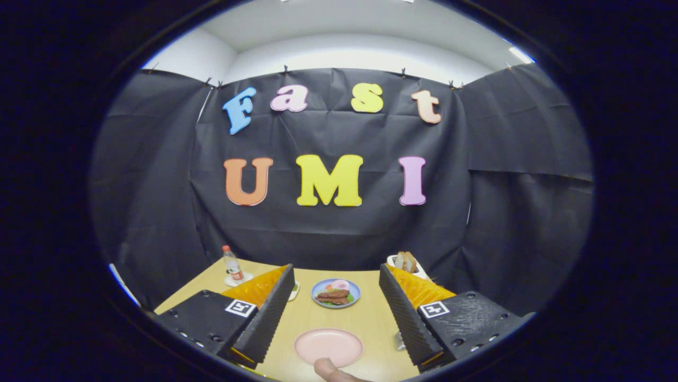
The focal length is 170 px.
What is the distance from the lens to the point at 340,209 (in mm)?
884

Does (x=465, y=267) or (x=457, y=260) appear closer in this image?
(x=465, y=267)

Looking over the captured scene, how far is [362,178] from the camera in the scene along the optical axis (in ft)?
2.916

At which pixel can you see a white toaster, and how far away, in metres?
(407,263), 0.566 metres

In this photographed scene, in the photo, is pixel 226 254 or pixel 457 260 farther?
pixel 457 260

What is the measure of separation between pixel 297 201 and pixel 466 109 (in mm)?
1266

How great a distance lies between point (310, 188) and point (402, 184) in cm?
49.5

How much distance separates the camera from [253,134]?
860mm

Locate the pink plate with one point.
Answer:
[329, 346]

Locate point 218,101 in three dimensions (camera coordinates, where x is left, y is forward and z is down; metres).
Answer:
(0.959, 0.820, -0.819)

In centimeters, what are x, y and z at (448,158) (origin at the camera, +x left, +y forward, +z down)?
(-63.2, 86.5, -24.9)

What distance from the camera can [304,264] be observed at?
87.0cm

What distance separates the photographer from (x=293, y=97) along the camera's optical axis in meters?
0.858

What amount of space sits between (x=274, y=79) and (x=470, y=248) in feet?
5.946

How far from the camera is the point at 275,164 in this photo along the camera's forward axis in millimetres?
871

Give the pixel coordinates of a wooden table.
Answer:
(371, 323)

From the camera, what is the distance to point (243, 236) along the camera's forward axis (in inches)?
33.28

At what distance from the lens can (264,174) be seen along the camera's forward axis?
86.7cm

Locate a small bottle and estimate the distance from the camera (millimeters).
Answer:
[231,263], 526 millimeters

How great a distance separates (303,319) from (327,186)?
28.24 inches
